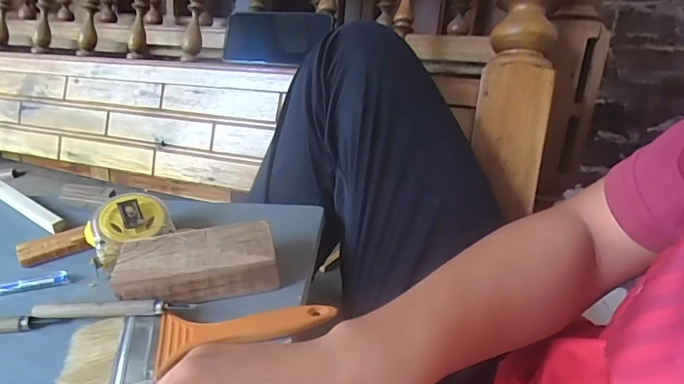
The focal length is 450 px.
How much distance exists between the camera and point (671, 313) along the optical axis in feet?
0.696

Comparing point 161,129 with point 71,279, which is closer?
point 71,279

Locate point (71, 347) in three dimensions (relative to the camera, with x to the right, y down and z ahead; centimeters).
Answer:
(-19.3, 11.1, 30.9)

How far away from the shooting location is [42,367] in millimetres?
301

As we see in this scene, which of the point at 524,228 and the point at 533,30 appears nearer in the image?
the point at 524,228

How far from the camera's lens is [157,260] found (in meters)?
0.351

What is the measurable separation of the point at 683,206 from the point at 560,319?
4.21 inches

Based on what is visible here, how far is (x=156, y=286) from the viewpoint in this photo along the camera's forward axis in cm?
33.6

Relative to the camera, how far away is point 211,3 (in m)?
0.893

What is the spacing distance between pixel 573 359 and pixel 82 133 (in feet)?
2.575

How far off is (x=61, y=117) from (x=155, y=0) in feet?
0.965

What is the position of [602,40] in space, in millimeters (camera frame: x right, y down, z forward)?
(349, -204, 628)

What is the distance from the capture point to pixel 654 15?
120.4 cm

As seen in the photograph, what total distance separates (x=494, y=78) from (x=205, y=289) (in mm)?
416

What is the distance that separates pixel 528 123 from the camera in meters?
0.548

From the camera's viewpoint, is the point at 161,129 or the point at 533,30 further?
the point at 161,129

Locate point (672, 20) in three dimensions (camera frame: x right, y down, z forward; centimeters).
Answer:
(84.1, -43.7, 120.2)

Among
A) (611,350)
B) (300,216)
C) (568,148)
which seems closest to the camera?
(611,350)

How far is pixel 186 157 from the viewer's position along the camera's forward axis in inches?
26.73

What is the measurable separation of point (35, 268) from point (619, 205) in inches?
19.01

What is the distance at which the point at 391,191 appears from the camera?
0.435m

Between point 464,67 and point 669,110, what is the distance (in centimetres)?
88.4

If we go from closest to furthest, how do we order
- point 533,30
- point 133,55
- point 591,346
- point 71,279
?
point 591,346 < point 71,279 < point 533,30 < point 133,55
